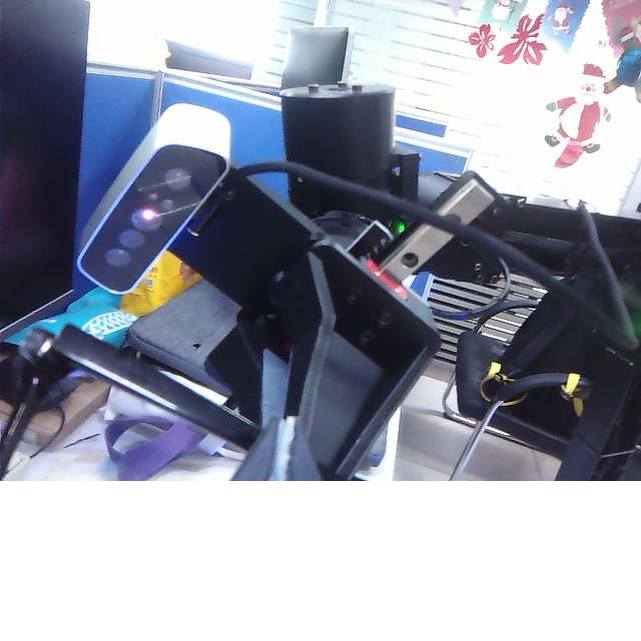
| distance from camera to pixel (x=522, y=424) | 1.323 m |
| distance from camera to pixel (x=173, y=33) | 2.155 m |
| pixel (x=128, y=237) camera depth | 0.160 m |
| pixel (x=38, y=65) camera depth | 0.437 m |
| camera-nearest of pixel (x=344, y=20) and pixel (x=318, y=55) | pixel (x=318, y=55) |
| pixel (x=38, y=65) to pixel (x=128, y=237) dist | 0.385 m |
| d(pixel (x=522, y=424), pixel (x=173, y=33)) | 2.154 m |
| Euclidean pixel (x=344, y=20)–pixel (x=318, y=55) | 1.212 m |
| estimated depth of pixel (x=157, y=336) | 0.676 m |
